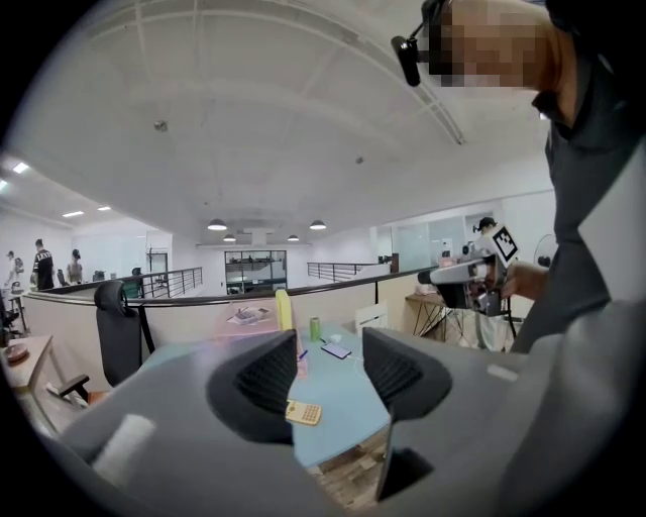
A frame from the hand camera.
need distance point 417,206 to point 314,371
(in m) 3.735 metres
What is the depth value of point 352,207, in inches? 194.6 inches
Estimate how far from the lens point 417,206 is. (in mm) 3104 millimetres
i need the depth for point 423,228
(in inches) 185.2 inches
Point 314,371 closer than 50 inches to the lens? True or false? true
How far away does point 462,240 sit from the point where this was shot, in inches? 142.8 inches
